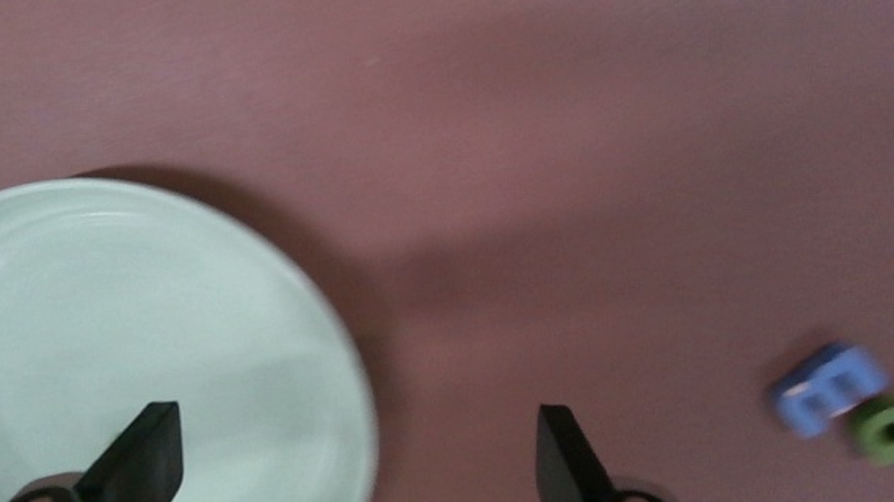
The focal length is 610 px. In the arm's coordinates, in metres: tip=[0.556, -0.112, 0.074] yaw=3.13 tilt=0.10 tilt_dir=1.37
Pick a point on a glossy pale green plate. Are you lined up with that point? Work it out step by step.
Glossy pale green plate: at (58, 305)
Going straight down, the gripper lands at: (375, 325)
Error right in the image ~ -0.126 m
Error up in the image ~ 0.012 m
Image right, in the arm's axes = (cos(yaw), sin(yaw)) = (cos(3.13), sin(3.13)) = (-1.000, 0.012)
Image up, in the arm's axes = (-sin(yaw), cos(yaw)) = (-0.012, -1.000)
Move = error right * image right + error up * image up = -0.126 * (-1.000, 0.012) + 0.012 * (-0.012, -1.000) = (0.126, -0.014) m
Target = tip + move = (0.556, -0.112) + (0.126, -0.014) = (0.682, -0.126) m
Distance to move = sqrt(0.126**2 + (-0.014)**2) = 0.127 m
Lined up (within 0.02 m)? 0.127 >= 0.02, so no
